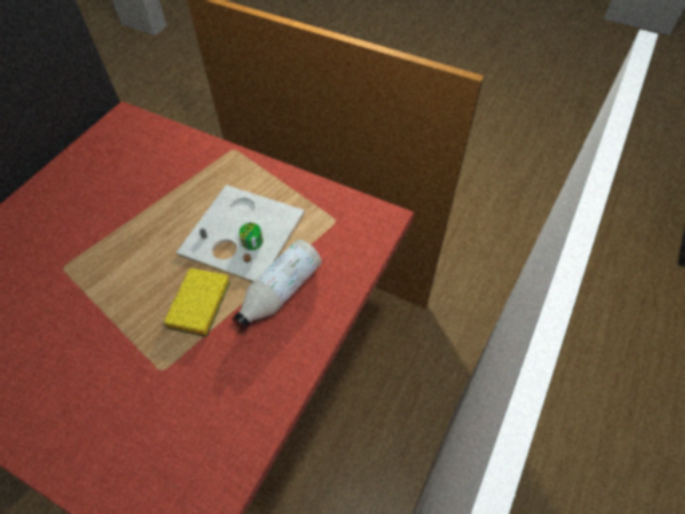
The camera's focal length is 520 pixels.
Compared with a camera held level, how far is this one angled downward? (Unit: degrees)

55 deg.

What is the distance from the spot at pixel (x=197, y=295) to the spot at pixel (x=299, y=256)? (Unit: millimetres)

190 mm.

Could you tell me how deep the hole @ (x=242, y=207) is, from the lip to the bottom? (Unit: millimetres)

7 mm.

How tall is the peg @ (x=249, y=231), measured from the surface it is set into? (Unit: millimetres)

32 mm.

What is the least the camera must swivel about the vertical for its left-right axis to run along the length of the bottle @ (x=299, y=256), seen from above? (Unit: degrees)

53 deg.

